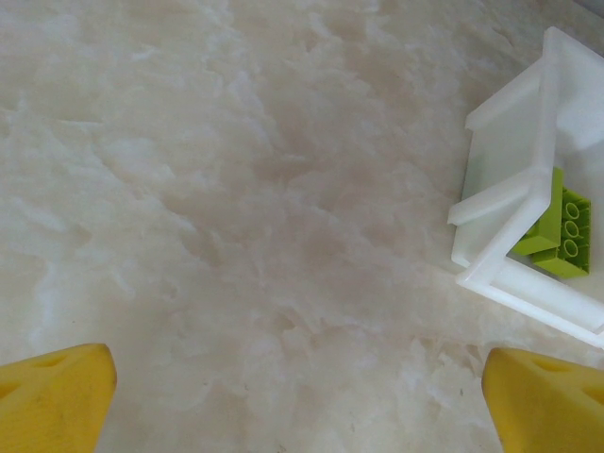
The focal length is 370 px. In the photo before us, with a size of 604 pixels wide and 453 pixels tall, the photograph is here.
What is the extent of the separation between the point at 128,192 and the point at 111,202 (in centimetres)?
1.0

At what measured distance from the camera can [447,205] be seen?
0.28 meters

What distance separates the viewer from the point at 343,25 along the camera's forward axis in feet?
0.99

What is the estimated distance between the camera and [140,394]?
184mm

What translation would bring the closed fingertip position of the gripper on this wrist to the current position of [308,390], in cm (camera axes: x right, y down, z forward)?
(0.6, 5.6, 11.5)

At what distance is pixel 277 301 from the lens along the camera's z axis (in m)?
0.22

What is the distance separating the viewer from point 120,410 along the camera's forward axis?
179 millimetres

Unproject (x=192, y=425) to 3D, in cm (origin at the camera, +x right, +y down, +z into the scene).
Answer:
(-5.3, 9.9, 18.7)

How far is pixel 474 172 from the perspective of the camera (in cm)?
28.2

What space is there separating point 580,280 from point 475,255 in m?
0.10

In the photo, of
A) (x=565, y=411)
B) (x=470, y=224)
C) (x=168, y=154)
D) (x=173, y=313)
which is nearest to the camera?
(x=565, y=411)

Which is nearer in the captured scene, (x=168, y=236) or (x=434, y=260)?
(x=168, y=236)

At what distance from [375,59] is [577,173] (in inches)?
7.91

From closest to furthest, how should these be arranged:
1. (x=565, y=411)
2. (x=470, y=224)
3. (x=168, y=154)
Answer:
(x=565, y=411) → (x=168, y=154) → (x=470, y=224)

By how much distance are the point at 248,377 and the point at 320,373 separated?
0.04 meters

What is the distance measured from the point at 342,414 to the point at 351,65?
0.814ft

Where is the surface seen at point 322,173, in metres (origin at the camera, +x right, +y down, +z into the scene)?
(0.018, -0.038, 0.253)

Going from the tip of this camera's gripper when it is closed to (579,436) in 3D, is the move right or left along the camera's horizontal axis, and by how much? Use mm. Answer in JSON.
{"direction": "right", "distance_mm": 49}

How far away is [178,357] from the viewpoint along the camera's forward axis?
194 millimetres

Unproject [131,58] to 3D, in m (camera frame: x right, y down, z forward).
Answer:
(-0.105, -0.110, 0.235)

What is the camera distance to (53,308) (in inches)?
7.21

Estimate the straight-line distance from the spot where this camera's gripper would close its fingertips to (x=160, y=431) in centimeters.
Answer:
12.9

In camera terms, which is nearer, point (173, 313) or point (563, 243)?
point (173, 313)

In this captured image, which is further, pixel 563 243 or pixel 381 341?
pixel 563 243

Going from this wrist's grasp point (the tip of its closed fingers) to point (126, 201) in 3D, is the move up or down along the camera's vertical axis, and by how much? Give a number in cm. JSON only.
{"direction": "up", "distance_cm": 5.0}

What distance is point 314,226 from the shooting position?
0.788ft

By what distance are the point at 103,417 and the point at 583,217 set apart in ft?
1.12
